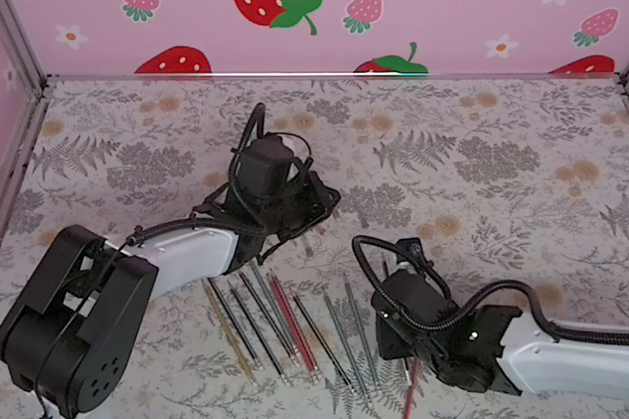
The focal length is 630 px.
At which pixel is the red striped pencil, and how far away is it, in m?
(308, 354), 0.889 m
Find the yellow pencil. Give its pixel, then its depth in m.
(213, 297), 0.947 m
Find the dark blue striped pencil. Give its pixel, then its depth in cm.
(231, 288), 96.2 cm
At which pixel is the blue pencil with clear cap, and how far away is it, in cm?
(285, 332), 91.2 cm
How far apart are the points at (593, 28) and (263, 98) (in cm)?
64.3
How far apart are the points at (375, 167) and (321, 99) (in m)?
0.193
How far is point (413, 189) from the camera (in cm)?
107.6
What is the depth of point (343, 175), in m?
1.097
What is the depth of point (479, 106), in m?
1.195
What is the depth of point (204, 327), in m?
0.918
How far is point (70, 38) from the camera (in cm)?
119.9
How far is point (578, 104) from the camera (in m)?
1.203
